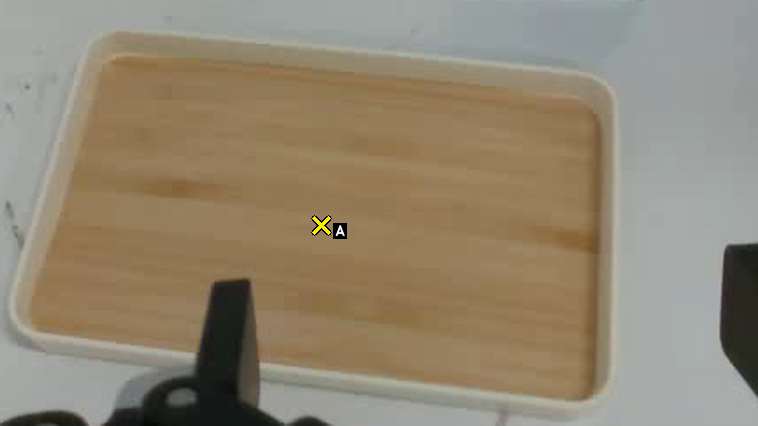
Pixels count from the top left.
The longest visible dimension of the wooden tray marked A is 29.9 cm.
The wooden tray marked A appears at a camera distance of 56.2 cm.
